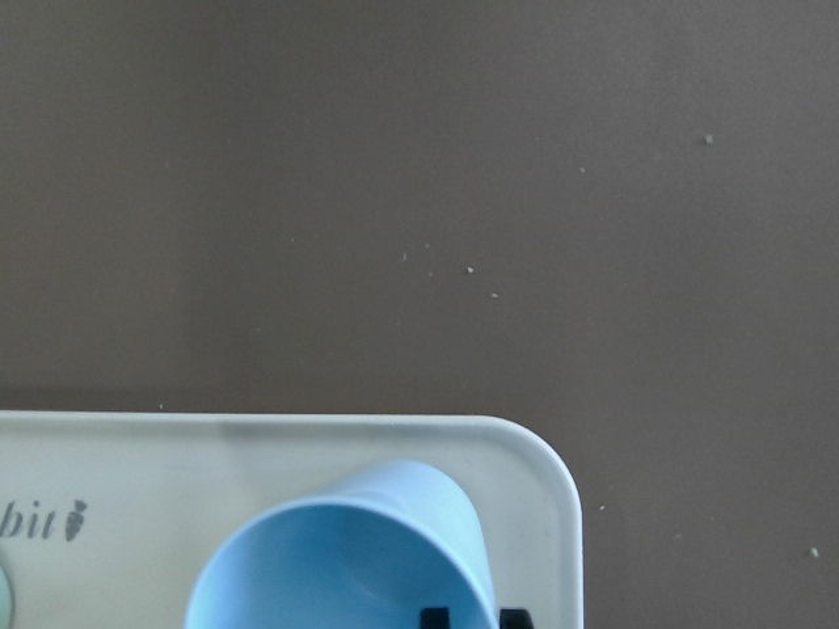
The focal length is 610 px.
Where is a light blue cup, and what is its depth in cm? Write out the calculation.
Location: (383, 547)
Opposite edges: (223, 545), (484, 545)
Apparent size = 484 − 223 = 261 px
True size ≈ 8.8 cm
Distance = focal length × true size ÷ apparent size = 610 × 8.8 ÷ 261 = 20.6 cm
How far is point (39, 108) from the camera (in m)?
0.248
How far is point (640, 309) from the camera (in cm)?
21.7
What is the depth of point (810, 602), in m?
0.208
